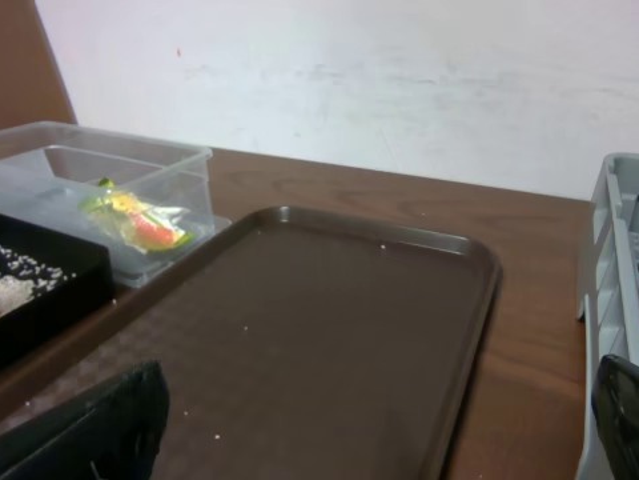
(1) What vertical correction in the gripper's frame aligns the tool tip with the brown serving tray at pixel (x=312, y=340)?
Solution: 14.8 centimetres down
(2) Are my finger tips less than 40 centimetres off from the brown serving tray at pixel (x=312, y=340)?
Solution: yes
